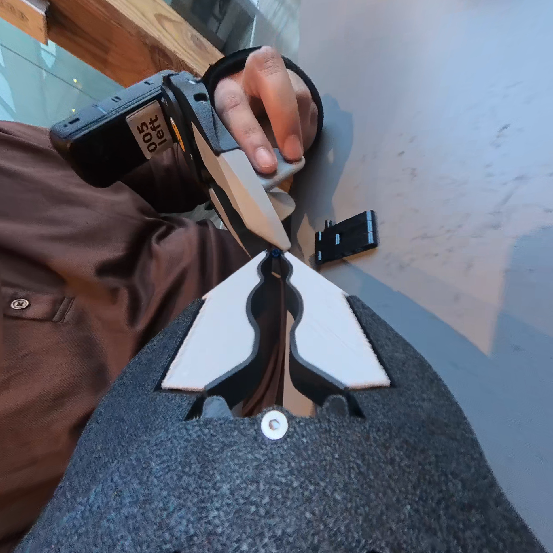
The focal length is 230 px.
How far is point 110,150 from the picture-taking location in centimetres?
17.3

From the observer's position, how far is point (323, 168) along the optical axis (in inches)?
7.95

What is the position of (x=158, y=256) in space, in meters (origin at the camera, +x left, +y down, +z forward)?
(0.143, -0.025, 0.282)

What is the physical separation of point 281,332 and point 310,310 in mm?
213

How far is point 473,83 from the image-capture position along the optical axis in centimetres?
12.4

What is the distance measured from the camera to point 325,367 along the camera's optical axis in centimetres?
6.8

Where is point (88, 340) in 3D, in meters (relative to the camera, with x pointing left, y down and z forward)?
(0.186, 0.063, 0.230)

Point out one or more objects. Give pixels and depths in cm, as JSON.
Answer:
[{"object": "small blue pin", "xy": [274, 253], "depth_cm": 13.7}]

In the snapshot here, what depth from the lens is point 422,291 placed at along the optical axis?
0.387 ft

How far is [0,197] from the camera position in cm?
22.6

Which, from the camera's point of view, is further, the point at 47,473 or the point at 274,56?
the point at 47,473

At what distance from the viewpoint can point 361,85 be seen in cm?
19.0

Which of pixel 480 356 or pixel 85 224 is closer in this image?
pixel 480 356

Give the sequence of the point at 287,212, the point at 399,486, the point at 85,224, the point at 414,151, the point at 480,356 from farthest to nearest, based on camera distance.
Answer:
1. the point at 85,224
2. the point at 287,212
3. the point at 414,151
4. the point at 480,356
5. the point at 399,486

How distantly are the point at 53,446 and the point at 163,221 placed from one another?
0.256 meters

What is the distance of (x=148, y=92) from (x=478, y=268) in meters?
0.241

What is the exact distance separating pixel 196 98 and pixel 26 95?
150.84 inches

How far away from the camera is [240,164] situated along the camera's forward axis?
13.1 cm
